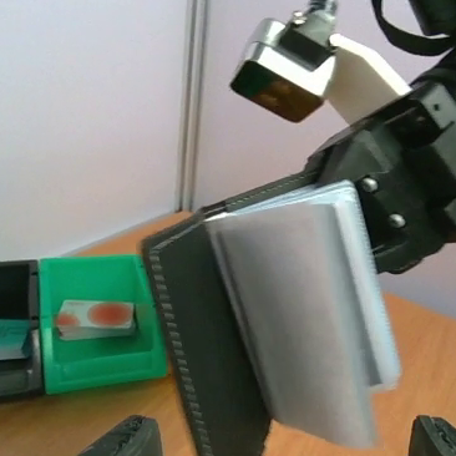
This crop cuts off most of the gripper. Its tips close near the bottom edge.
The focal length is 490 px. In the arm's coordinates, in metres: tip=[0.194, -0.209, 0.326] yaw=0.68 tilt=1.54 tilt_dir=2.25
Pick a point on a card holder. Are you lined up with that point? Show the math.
Card holder: at (223, 401)
Spot straight below the gripper: below the picture
Offset right in the picture ≈ -0.015 m
Offset up in the picture ≈ 0.062 m
Picture right, in the arm's axes = (cos(yaw), sin(yaw)) = (cos(0.68), sin(0.68)) = (0.778, 0.629)
Picture up, in the arm's axes = (-sin(yaw), cos(yaw)) = (-0.629, 0.778)
Move = offset right × picture right + offset up × picture up = -0.015 × (0.778, 0.629) + 0.062 × (-0.629, 0.778) = (-0.051, 0.039) m
Goal = tip + move = (0.194, -0.209) + (-0.051, 0.039) = (0.143, -0.170) m
Distance to move = √((-0.051)² + 0.039²) = 0.064 m
Lined up (within 0.02 m)? 0.064 ≥ 0.02, so no
